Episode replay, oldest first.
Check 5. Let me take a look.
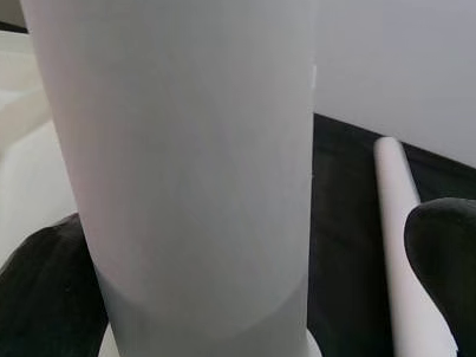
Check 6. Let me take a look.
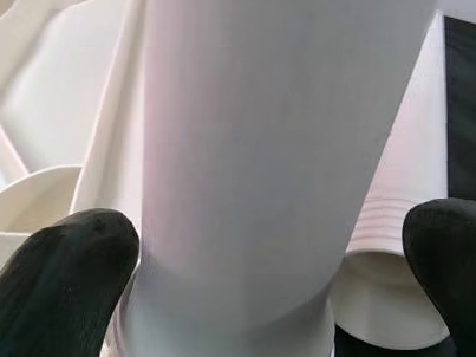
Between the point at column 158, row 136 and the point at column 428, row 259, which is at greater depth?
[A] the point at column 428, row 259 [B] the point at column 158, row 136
[A]
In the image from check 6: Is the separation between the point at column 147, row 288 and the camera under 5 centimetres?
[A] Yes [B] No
[B]
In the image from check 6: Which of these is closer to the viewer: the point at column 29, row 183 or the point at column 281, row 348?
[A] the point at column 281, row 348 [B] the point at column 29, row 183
[A]
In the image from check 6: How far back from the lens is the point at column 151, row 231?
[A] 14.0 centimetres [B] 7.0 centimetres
[B]
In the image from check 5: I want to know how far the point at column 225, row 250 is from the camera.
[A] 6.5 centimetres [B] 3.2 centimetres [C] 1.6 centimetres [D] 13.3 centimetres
[A]
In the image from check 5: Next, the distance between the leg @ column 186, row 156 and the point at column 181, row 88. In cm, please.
0.9 centimetres
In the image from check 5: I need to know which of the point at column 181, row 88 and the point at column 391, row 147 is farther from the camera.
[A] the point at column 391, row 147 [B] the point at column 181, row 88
[A]
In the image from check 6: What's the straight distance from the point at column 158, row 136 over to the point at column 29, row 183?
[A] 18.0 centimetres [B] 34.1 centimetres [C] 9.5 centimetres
[C]
